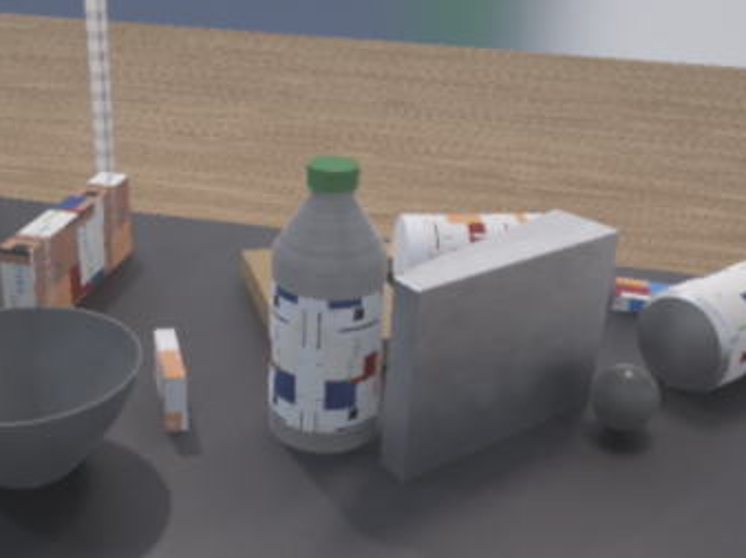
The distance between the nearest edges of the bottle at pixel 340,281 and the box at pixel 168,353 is 52 millimeters.
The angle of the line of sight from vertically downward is 66°.
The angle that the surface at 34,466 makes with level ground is 56°.
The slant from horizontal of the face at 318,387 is 90°.
